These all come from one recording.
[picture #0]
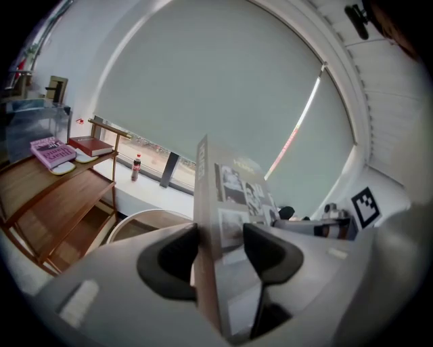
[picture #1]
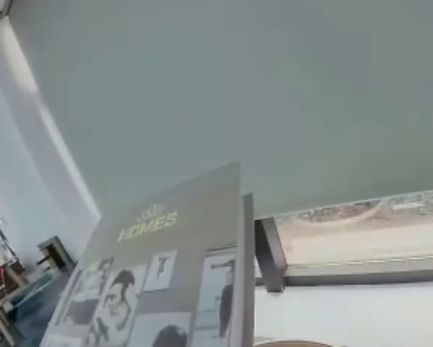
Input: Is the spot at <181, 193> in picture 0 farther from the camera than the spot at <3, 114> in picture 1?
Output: nope
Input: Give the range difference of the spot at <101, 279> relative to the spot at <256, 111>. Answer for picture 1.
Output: about -58.5 centimetres
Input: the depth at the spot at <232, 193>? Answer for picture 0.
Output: about 11.4 centimetres
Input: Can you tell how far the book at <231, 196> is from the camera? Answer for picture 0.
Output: about 11.1 centimetres
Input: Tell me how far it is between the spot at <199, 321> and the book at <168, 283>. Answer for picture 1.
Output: about 2.9 centimetres
